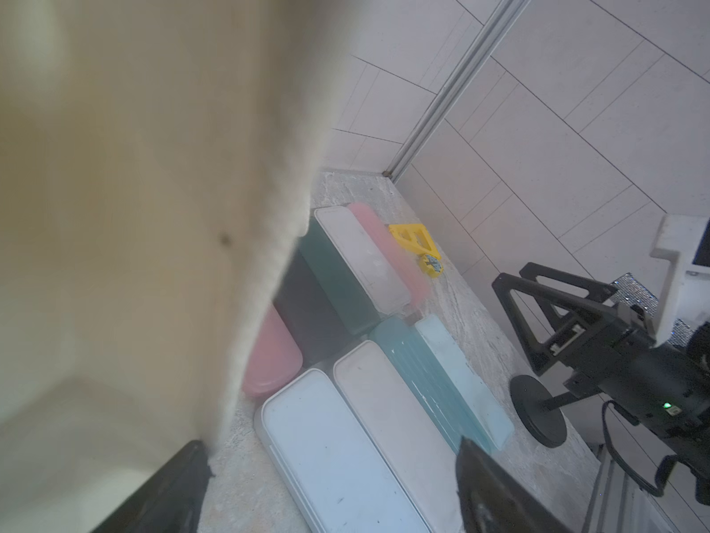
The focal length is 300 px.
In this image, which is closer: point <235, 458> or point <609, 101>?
point <235, 458>
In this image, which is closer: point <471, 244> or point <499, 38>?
point <499, 38>
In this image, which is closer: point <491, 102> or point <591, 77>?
point <591, 77>
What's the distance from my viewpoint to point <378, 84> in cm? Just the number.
58.0
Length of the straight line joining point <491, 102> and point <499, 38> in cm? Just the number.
12.5
